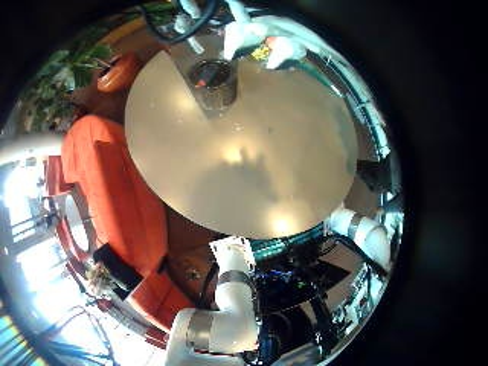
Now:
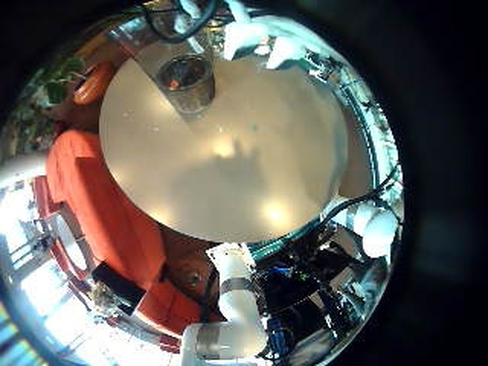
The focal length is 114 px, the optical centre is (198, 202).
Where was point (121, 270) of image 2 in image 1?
[122, 255]
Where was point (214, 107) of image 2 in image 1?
[235, 107]
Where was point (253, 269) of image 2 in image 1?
[253, 267]
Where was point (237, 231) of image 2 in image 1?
[243, 225]
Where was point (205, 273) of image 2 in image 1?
[203, 272]
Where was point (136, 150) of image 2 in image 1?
[158, 139]
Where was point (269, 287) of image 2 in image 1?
[264, 289]
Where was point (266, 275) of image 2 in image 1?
[263, 277]
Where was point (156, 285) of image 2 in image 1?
[153, 275]
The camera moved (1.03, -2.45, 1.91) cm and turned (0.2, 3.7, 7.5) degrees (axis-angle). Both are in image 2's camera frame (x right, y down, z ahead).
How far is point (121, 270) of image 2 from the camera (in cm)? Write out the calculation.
Match in image 1: (122, 255)
Lens distortion: too large to triangulate
Depth by eye ~ 59.7 cm
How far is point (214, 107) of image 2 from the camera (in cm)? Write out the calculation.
Match in image 1: (235, 107)
Lens distortion: too large to triangulate
Depth by eye ~ 22.1 cm
